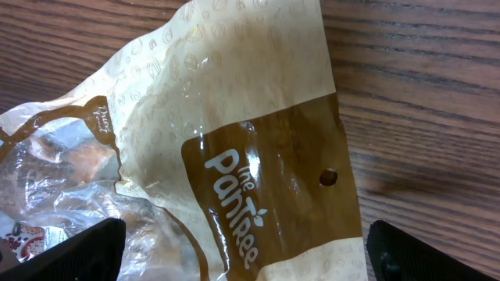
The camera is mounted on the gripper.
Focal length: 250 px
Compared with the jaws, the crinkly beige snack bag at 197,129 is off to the left.
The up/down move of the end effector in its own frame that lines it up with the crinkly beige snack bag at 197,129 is 0.04 m up.
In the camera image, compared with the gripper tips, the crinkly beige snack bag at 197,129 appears higher.
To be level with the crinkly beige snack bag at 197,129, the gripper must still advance 0.01 m.
